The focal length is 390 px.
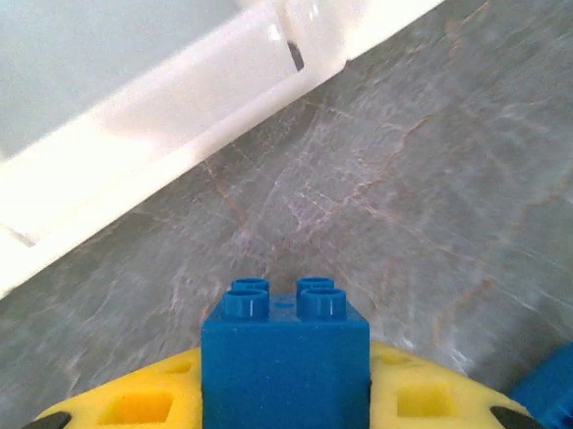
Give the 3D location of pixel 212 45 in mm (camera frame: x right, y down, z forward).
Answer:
(-19, -43, 98)

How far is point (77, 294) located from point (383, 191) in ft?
0.380

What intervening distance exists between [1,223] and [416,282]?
0.128 m

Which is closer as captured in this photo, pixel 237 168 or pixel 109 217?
pixel 109 217

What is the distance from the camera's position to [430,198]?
0.470ft

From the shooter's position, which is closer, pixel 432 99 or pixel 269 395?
pixel 269 395

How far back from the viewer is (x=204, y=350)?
0.231ft

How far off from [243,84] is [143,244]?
68 mm

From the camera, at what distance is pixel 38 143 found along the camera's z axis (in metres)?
0.093

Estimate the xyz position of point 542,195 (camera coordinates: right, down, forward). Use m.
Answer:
(0.096, -0.007, 0.145)

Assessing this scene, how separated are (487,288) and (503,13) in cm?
10.7

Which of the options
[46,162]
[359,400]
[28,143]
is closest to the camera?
[359,400]

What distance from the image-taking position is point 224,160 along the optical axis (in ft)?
0.465

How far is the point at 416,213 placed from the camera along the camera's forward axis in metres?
0.142

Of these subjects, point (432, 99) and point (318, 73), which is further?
point (432, 99)

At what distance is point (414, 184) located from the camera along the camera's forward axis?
0.470 ft

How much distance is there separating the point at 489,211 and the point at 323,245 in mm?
64

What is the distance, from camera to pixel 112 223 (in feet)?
0.452

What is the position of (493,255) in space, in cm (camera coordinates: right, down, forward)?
(7.7, 1.5, 14.2)

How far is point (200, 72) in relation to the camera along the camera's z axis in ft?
0.327

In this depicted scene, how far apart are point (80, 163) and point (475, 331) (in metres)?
0.139

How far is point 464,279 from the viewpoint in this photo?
0.140 meters

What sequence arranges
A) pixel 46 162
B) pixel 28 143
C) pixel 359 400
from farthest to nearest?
pixel 28 143, pixel 46 162, pixel 359 400
